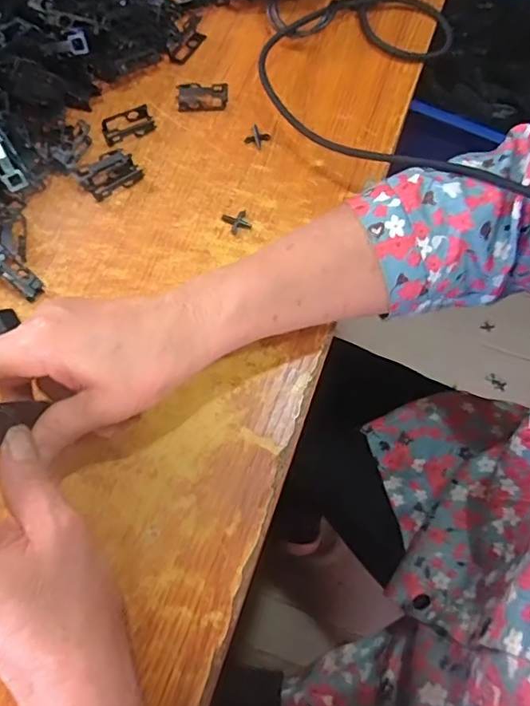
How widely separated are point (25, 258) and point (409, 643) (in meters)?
0.41

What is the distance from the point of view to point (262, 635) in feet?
2.68

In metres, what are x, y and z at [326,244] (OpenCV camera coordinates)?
(0.033, -0.064, 0.309)

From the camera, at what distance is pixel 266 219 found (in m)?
0.38

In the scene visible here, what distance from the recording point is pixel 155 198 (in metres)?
0.39

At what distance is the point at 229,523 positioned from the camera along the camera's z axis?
31.6cm

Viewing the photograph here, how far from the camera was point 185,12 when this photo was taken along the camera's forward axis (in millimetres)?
435

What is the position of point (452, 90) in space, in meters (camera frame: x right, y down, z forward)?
(0.299, -0.433, 0.871)

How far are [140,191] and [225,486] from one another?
0.711 feet

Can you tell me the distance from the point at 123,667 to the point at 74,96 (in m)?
0.39

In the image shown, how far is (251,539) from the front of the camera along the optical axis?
314 mm

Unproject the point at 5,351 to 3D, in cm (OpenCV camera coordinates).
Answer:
(-13.0, -0.3, 26.5)

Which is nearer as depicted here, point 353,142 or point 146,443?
point 146,443

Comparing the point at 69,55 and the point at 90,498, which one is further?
the point at 69,55

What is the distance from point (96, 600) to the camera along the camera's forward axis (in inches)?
9.47

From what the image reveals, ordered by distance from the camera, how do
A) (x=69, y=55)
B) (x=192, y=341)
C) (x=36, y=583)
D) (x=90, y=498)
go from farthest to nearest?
(x=69, y=55), (x=90, y=498), (x=192, y=341), (x=36, y=583)

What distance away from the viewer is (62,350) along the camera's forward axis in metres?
0.27

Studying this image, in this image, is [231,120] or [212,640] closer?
[212,640]

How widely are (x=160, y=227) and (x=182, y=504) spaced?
186mm

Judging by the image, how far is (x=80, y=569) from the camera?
240 millimetres

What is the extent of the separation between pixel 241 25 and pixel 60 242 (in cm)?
24.1

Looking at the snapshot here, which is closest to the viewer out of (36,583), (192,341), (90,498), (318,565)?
(36,583)

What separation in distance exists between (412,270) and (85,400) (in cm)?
19.6
